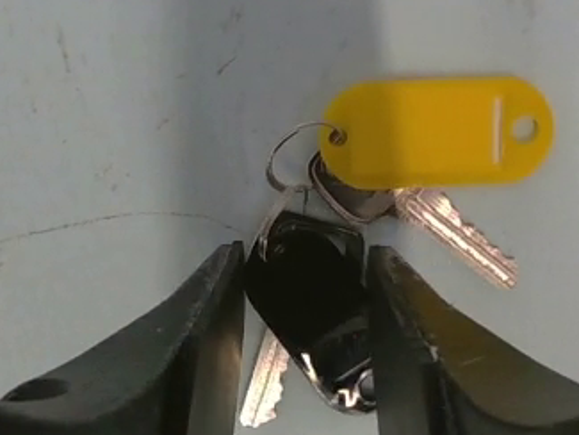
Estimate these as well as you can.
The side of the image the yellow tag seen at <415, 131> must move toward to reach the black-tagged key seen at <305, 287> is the left.
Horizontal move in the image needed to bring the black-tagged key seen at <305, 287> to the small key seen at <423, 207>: right.
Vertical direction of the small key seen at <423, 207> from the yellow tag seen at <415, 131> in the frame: down
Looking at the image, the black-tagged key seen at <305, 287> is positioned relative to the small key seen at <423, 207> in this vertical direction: down.
